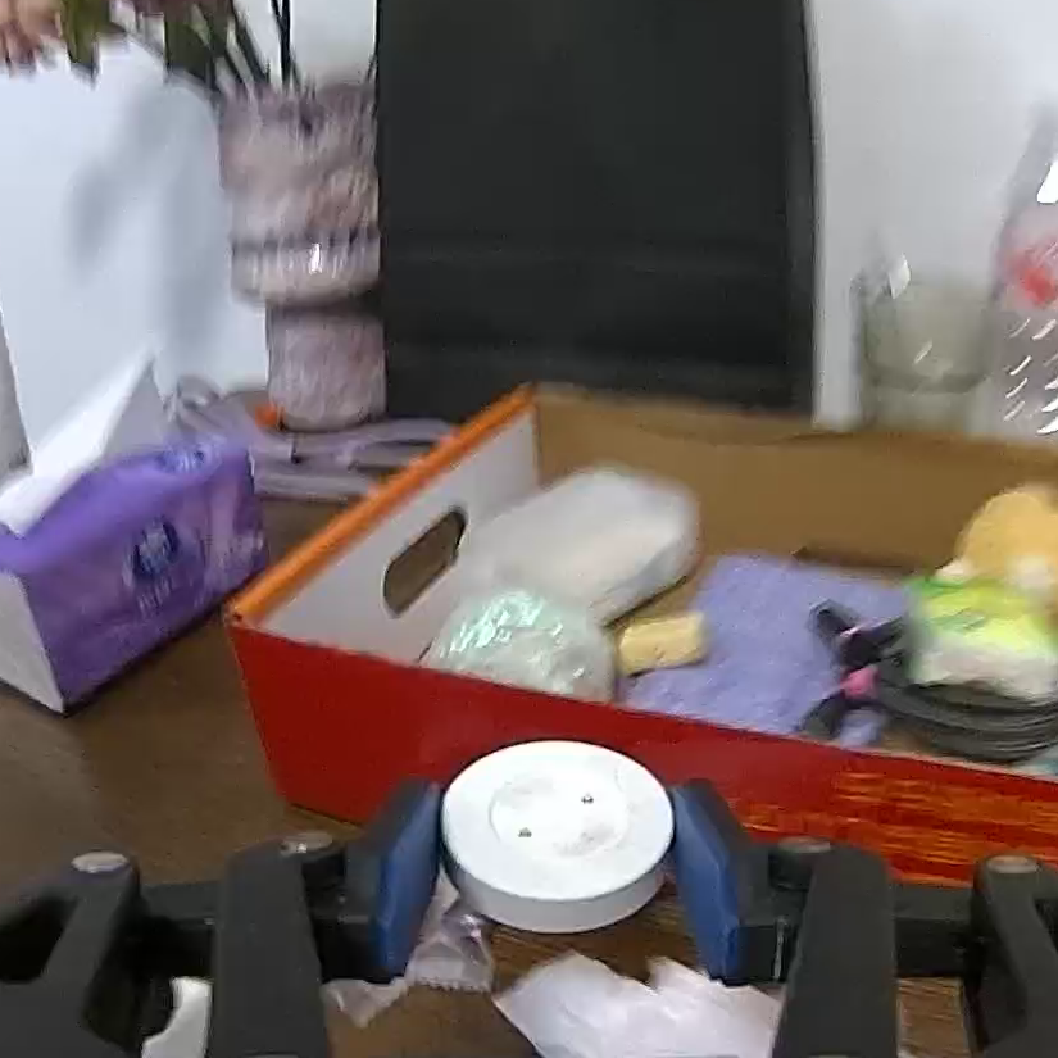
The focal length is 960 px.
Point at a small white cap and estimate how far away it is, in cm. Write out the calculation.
Position in the image: (555, 830)
Edge pixels: (444, 836), (671, 836)
Size in the image = 671 - 444 = 227 px
True size ≈ 3.1 cm
Depth = focal length × true size / size in the image = 960 × 3.1 / 227 = 13.1 cm
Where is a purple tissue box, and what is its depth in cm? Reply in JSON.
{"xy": [150, 540], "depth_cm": 37.9}
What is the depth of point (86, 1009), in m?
0.064
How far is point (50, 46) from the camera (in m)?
0.481
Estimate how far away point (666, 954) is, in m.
0.240
